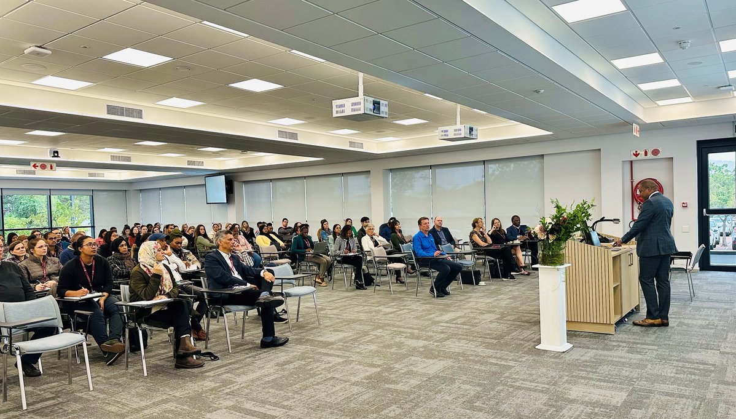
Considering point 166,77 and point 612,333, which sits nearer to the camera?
point 612,333

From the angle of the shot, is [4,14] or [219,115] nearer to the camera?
[4,14]

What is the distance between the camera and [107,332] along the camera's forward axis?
6.45 meters

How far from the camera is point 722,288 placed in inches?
360

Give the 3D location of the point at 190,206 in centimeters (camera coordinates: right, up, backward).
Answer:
(-756, 13, -2264)

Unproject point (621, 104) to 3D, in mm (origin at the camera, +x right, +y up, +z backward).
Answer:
(4376, 1804, -9165)

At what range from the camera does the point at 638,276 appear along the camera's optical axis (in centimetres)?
716

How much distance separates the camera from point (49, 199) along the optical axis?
21.7m

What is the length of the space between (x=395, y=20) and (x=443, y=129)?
504cm

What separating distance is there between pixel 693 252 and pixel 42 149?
1660 cm

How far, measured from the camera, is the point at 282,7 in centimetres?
436

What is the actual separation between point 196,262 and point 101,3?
4480 mm

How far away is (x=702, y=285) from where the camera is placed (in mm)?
9500

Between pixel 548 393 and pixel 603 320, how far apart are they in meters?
2.25

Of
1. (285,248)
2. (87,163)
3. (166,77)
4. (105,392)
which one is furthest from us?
(87,163)

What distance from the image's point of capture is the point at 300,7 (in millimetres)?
4372

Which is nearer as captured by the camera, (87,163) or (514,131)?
(514,131)

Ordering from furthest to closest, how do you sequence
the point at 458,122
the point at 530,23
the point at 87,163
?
the point at 87,163
the point at 458,122
the point at 530,23

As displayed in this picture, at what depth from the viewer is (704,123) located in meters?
11.3

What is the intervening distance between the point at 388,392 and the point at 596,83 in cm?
582

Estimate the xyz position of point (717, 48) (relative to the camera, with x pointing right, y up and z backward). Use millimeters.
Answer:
(4723, 2177, -7177)

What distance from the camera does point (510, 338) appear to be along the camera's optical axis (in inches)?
237

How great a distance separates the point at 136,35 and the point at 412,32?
321cm
